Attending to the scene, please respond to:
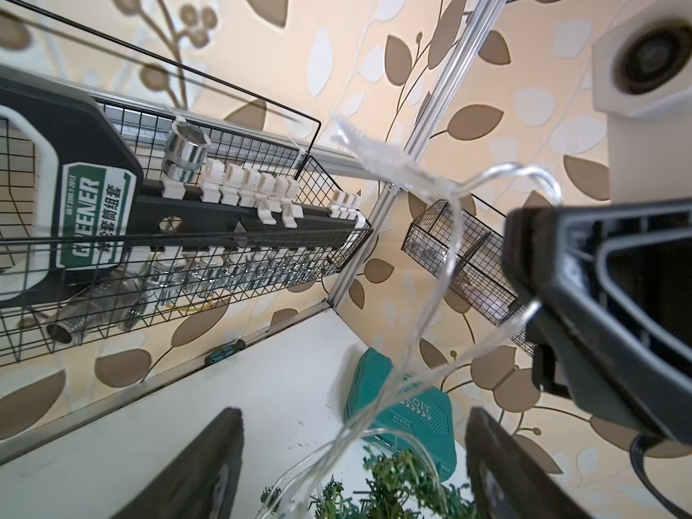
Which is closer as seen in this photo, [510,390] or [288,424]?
[288,424]

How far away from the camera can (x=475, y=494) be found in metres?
0.085

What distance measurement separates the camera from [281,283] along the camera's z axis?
33.2 cm

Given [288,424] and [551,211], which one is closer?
[551,211]

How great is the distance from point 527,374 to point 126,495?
29.42 inches

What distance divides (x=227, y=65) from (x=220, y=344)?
1.590 ft

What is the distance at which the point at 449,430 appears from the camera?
2.064 ft

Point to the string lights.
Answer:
[440, 279]

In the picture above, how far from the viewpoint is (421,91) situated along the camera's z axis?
612mm

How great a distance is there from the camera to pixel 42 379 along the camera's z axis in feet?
1.215

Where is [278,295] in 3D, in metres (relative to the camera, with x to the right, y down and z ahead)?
(-0.155, 0.079, 0.675)

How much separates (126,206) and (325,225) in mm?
172

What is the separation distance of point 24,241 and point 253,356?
0.509m

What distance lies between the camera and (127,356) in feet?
1.475

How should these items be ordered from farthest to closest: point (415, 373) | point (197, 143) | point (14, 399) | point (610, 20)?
point (415, 373), point (610, 20), point (14, 399), point (197, 143)

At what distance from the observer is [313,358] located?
0.691 meters

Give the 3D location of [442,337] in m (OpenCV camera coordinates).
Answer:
(0.254, 0.194, 0.752)

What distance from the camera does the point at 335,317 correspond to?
33.13 inches
